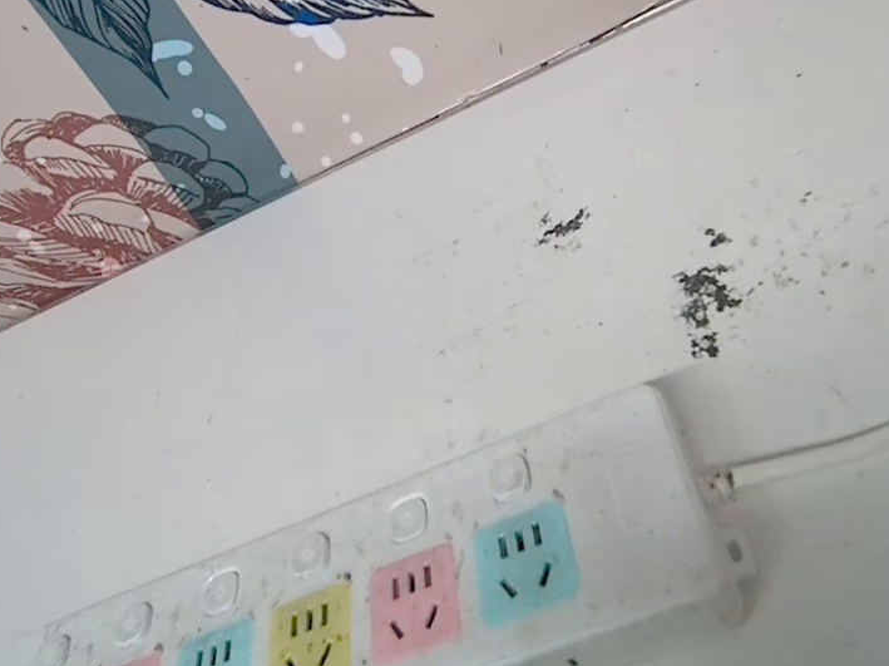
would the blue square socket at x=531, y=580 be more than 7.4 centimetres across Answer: no
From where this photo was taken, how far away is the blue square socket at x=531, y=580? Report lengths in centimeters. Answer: ~27.7 centimetres
